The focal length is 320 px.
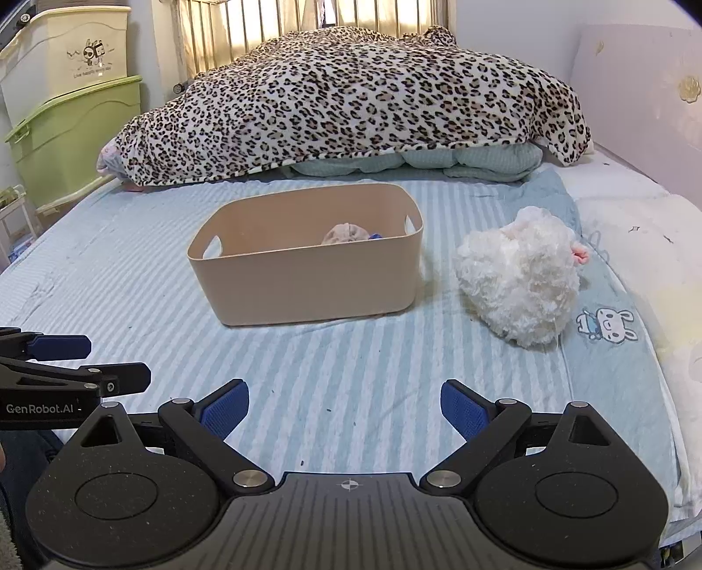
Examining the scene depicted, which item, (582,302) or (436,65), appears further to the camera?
(436,65)

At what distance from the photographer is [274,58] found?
2.513ft

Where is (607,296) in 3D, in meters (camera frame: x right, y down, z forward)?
(0.405, -0.019, 0.396)

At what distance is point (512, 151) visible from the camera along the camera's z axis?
0.690m

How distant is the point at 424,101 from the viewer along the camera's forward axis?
25.57 inches

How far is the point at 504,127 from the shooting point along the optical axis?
2.060ft

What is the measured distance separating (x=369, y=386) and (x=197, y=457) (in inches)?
11.33

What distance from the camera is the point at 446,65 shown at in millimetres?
607

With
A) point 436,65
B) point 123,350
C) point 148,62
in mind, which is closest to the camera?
point 123,350

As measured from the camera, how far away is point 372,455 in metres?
0.283

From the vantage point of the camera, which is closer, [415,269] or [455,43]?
[415,269]

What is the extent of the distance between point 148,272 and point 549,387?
2.171ft

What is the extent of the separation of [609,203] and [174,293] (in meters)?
0.871

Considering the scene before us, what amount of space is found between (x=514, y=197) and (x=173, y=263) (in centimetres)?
76.1

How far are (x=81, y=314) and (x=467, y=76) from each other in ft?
3.171

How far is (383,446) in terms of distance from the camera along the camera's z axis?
28.9 centimetres

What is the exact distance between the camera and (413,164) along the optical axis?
0.821 metres

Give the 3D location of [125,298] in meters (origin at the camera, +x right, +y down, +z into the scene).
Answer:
(-0.395, -0.018, 0.484)

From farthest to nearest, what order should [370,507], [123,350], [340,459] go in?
1. [123,350]
2. [340,459]
3. [370,507]

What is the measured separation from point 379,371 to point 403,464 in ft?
0.367

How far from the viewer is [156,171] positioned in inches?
33.53

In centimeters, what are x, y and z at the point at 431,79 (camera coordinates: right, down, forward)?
(19.8, -54.3, 62.2)

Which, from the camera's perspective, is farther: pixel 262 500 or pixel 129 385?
pixel 129 385
